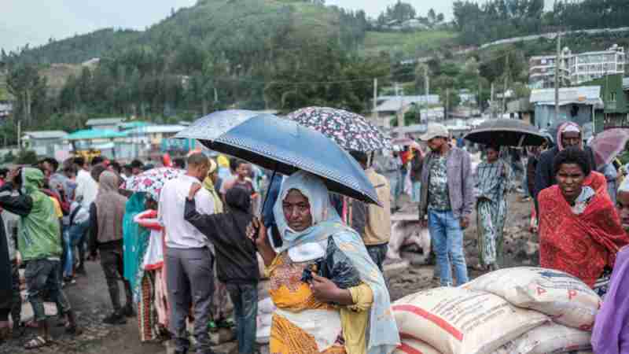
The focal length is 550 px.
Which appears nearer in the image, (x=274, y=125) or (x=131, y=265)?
(x=274, y=125)

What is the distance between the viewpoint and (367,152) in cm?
429

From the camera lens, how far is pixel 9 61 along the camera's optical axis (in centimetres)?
5894

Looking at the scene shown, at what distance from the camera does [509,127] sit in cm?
629

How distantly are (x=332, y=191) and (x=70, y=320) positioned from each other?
429 cm

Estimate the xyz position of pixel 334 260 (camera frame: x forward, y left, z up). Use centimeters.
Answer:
(234, -9, -36)

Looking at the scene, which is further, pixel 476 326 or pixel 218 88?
pixel 218 88

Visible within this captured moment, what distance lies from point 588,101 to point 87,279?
23.4 feet

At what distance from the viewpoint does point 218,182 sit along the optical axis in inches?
381

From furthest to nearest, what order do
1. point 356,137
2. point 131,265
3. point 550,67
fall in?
1. point 550,67
2. point 131,265
3. point 356,137

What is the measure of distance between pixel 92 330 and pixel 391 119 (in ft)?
164

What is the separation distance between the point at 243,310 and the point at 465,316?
7.89ft

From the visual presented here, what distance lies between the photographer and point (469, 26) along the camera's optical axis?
2781 cm

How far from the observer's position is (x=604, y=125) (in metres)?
5.73

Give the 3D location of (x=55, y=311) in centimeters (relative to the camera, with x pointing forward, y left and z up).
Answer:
(660, 311, -161)

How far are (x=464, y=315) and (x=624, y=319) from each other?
703 millimetres

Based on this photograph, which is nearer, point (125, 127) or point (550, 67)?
point (550, 67)

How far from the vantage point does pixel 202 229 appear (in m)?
4.44

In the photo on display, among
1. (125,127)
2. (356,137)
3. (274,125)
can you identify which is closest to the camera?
(274,125)

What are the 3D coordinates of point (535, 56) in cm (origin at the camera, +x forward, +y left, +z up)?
(1048, -421, 230)

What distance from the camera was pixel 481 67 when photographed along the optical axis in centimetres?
3775

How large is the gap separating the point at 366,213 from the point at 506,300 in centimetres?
199

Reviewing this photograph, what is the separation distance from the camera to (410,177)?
13.2 m
